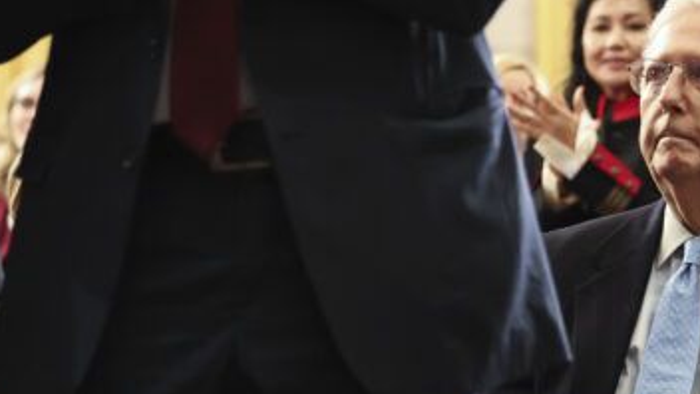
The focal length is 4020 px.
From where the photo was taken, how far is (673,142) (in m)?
6.88

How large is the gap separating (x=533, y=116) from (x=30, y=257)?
15.2ft

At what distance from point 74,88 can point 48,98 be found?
0.31 ft

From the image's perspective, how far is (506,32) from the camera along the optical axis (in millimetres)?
19828

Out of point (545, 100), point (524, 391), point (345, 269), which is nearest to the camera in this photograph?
point (345, 269)

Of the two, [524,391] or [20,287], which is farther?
[524,391]

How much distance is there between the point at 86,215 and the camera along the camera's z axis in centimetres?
442

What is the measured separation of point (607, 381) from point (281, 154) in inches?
94.7

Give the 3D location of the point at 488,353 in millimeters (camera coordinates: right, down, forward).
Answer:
(149, 168, 4333)

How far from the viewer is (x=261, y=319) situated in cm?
431

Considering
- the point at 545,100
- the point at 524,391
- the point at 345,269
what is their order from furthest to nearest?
the point at 545,100 → the point at 524,391 → the point at 345,269

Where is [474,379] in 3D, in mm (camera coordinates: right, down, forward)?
(133, 194, 4296)

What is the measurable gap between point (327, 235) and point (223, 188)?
17cm

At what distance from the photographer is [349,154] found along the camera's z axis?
431cm

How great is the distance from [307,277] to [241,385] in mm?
140

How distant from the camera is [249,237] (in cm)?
435

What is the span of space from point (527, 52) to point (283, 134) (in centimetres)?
1566

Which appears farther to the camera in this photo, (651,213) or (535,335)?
(651,213)

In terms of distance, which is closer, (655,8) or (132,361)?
(132,361)

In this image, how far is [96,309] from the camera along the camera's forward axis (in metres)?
4.36

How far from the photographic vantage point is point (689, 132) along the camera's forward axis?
687 centimetres

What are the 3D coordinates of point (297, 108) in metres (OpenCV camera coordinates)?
(-0.06, -0.10, 4.32)

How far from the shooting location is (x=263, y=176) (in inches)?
172
